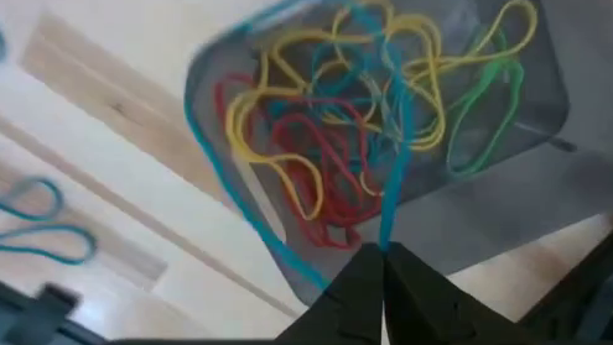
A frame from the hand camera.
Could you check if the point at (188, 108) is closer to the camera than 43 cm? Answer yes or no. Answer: yes
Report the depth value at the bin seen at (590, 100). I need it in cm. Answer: about 23.7 cm
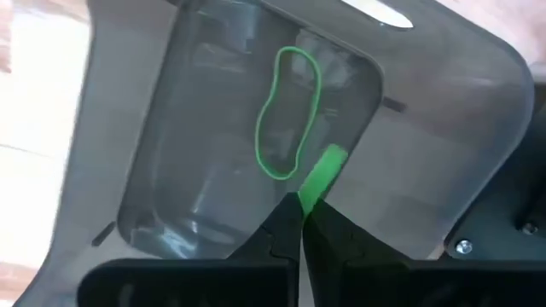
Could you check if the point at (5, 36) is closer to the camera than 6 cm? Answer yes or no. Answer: no
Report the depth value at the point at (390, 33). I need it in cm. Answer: about 15.0 cm
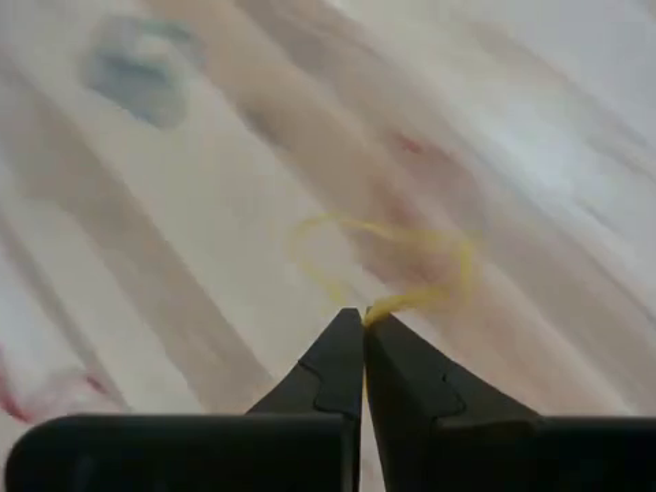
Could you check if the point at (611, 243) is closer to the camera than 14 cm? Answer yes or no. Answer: no
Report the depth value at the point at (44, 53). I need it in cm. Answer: about 31.7 cm
